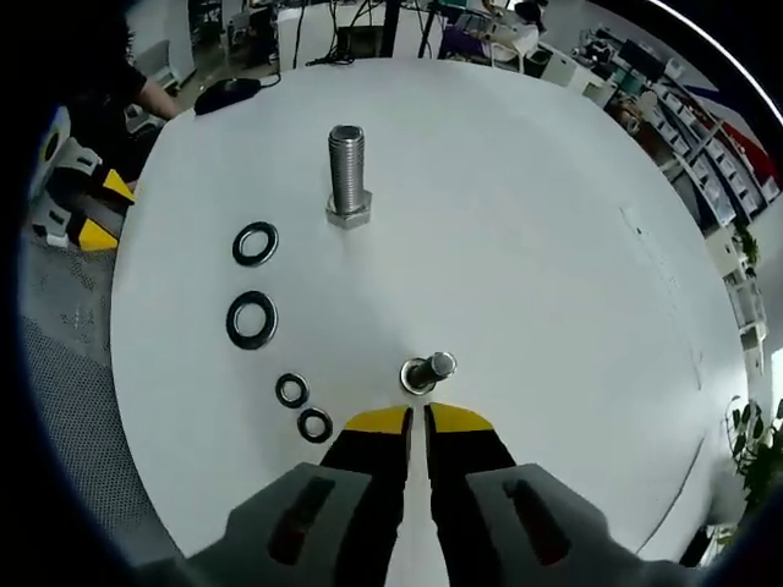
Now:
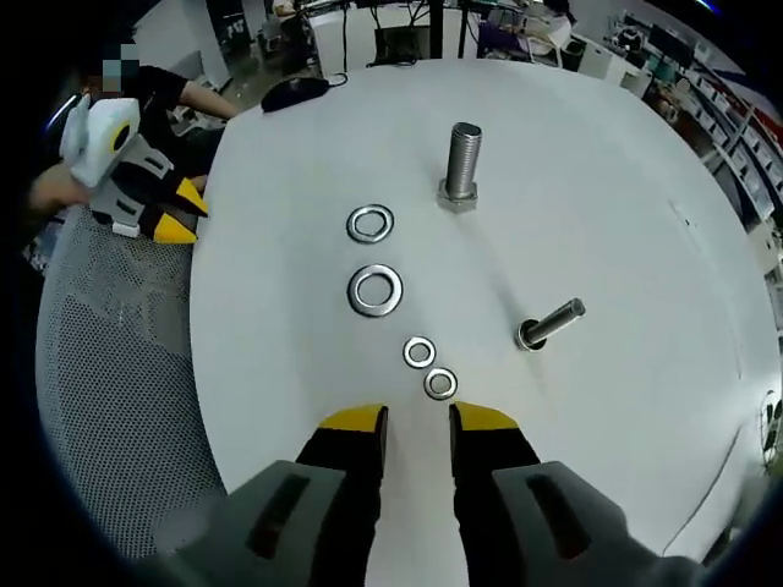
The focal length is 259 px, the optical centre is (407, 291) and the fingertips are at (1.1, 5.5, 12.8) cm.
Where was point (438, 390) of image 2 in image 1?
[312, 431]
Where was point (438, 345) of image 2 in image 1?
[311, 381]
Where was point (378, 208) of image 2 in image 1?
[265, 226]
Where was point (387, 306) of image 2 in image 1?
[261, 337]
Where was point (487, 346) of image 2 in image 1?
[369, 379]
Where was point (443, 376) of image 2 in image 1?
[315, 416]
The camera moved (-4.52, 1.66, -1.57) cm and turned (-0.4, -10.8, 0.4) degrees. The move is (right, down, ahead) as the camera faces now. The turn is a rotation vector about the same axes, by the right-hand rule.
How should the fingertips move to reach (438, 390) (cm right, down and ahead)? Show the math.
In image 1: (312, 431)
Lens distortion: too large to triangulate
Depth ≈ 13.9 cm
Right of the camera ≈ 1.8 cm
Down from the camera ≈ 5.7 cm
From the fingertips = (right, down, depth) - fingertips = (1.8, 5.7, 13.9) - (1.1, 5.5, 12.8) = (0.7, 0.2, 1.1) cm
Is that point where the fingertips would close? maybe
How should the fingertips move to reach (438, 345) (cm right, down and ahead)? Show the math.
In image 1: (311, 381)
Lens distortion: too large to triangulate
Depth ≈ 15.0 cm
Right of the camera = (x - centre x) × depth / focal length = (438 - 407) × 15.0 / 259 = 1.8 cm
Down from the camera = (y - centre y) × depth / focal length = (345 - 291) × 15.0 / 259 = 3.1 cm
From the fingertips = (right, down, depth) - fingertips = (1.8, 3.1, 15.0) - (1.1, 5.5, 12.8) = (0.7, -2.4, 2.2) cm
Is that point where the fingertips would close? no
